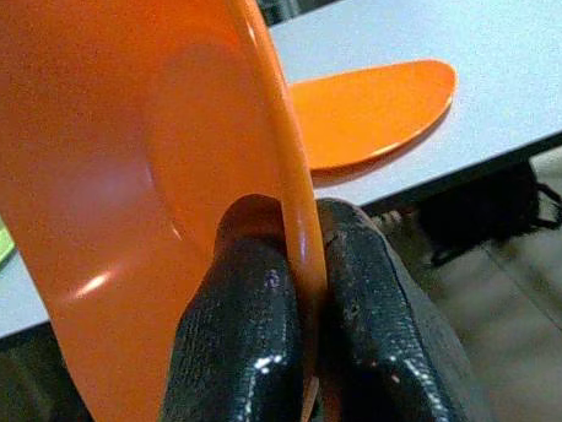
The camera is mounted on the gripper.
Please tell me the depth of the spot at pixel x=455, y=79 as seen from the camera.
478 mm.
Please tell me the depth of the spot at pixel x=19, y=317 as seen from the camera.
398 mm.
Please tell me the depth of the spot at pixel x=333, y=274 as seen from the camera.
70 mm.
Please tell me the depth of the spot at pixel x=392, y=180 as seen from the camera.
394 mm.
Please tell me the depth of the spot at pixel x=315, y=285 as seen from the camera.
70 mm.
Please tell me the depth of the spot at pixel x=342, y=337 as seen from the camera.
62 mm.
